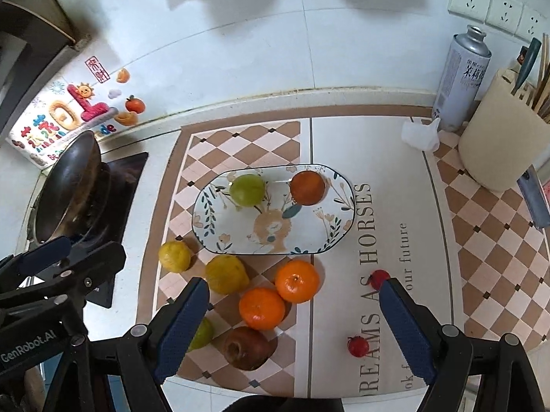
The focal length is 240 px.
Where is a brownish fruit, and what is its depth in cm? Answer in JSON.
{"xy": [306, 184], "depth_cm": 36.5}
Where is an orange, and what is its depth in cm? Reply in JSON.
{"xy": [261, 306], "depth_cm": 31.0}
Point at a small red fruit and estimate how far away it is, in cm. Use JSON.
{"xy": [357, 345], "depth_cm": 29.1}
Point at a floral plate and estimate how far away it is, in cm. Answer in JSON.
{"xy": [276, 227], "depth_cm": 39.9}
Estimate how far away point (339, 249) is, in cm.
37.5
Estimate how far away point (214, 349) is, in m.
0.335
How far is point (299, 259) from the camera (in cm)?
37.8
